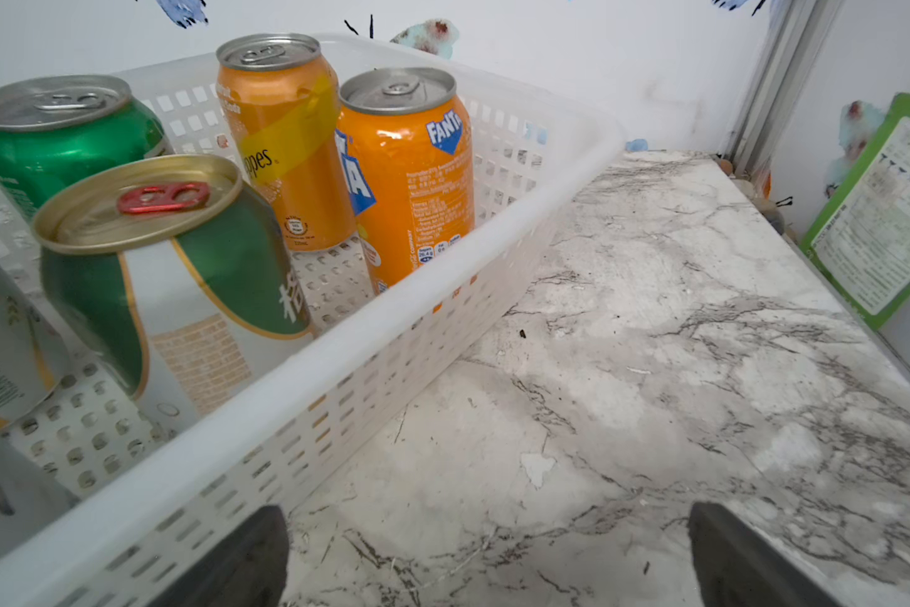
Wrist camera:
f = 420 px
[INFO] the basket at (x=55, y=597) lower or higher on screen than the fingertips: Lower
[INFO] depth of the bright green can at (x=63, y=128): 169 millimetres
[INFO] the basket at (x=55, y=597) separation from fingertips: 78 millimetres
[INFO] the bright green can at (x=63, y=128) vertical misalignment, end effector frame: Up: 67 millimetres
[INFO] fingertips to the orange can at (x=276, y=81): Left: 108 millimetres, up: 81 millimetres, forward: 180 millimetres
